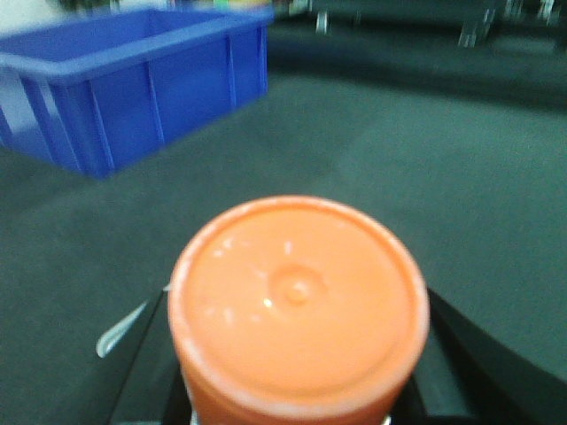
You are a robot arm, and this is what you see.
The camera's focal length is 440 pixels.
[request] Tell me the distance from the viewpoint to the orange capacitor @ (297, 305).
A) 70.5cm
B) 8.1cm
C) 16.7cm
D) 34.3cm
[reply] B
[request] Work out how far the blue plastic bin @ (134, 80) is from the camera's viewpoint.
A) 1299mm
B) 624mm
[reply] B
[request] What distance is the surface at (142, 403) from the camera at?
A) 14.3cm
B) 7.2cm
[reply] B
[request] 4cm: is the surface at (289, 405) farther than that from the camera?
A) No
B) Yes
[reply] B
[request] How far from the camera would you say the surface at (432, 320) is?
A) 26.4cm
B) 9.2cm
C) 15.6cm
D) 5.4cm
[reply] B
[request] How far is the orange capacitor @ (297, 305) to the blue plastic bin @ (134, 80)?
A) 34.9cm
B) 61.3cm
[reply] B
